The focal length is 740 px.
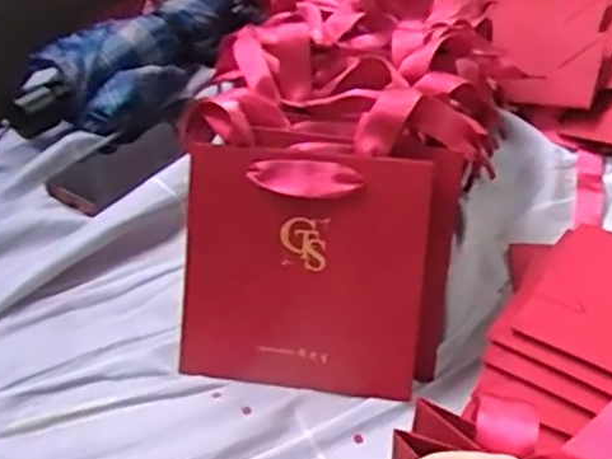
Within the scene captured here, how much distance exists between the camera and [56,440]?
419 mm

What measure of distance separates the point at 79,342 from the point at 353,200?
0.650ft

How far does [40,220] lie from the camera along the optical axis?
0.551 m

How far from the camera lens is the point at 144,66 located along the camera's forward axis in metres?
0.655

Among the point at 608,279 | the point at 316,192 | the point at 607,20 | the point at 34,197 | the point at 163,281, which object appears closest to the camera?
the point at 316,192

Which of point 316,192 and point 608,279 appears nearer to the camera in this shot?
point 316,192

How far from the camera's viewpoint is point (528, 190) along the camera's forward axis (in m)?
0.590

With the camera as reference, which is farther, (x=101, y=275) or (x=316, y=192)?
(x=101, y=275)

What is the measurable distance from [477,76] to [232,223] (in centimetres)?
20.1

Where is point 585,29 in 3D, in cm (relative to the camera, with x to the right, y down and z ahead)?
(25.0, -17.9, 65.4)

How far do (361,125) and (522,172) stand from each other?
245 mm

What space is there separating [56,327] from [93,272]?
0.050 meters

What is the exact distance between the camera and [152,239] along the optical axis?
0.534 m

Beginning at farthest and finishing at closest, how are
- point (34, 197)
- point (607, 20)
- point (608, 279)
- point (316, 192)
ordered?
point (607, 20) > point (34, 197) > point (608, 279) > point (316, 192)

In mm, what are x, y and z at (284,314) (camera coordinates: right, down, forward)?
(-13, 51, 443)

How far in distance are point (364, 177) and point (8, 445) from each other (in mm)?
248

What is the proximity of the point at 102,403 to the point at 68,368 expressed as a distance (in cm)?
3.5

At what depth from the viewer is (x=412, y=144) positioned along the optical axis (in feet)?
1.401

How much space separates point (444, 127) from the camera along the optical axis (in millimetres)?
432

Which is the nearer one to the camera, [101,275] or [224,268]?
[224,268]

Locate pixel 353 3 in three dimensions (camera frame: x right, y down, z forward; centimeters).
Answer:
(3.7, -18.0, 58.4)

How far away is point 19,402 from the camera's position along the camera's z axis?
439 mm

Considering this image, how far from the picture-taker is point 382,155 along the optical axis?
1.348 feet
